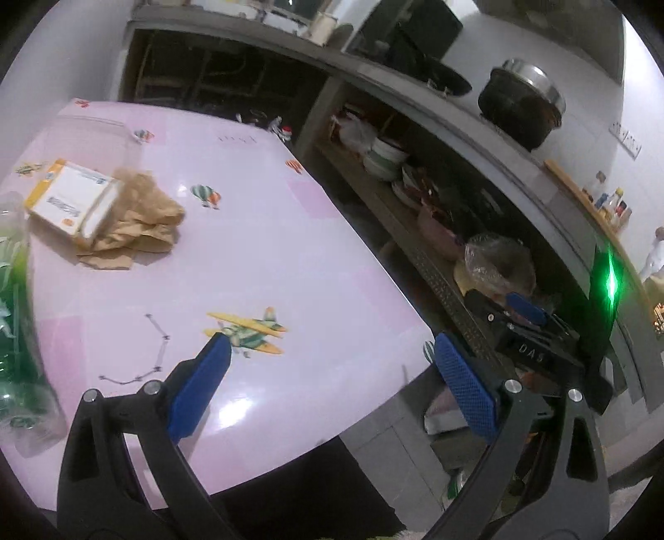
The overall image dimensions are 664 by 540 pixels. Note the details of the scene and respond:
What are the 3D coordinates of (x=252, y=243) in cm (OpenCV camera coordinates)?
(-9.1, -2.3, 27.5)

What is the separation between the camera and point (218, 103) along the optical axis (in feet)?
3.769

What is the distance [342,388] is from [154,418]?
0.178 metres

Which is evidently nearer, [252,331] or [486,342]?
[252,331]

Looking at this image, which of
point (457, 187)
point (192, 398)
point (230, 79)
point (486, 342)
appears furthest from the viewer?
point (230, 79)

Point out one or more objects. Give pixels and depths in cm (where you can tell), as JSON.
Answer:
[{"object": "green plastic bottle", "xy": [17, 316]}, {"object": "pink table", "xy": [266, 258], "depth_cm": 27.0}]

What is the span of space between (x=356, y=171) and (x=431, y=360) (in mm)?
833

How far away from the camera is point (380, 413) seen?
704 millimetres

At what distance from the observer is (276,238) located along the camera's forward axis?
300 millimetres

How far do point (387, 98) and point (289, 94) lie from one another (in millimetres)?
880

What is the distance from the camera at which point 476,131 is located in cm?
49.0

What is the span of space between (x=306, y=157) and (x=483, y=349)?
1.100m

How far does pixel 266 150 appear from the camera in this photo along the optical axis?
46.2 centimetres

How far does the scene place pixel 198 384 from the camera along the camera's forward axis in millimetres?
76

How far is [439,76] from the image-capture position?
2.441ft

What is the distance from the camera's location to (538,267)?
75.8 centimetres

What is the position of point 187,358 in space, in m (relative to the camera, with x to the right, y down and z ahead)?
(-0.109, 0.070, 0.158)

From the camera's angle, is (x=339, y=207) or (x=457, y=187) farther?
(x=339, y=207)
